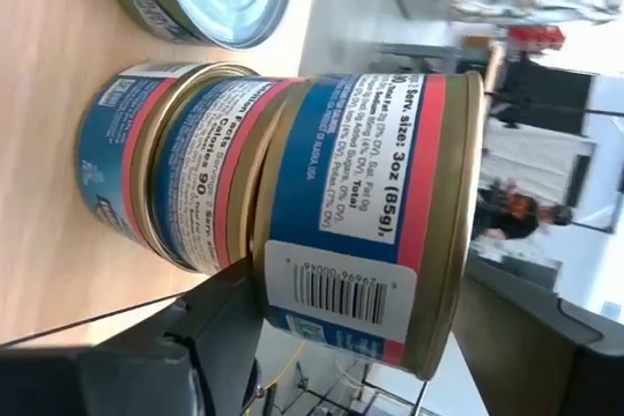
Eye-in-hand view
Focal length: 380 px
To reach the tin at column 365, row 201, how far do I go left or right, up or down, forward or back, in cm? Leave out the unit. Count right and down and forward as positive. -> [0.2, -2.7, -1.5]
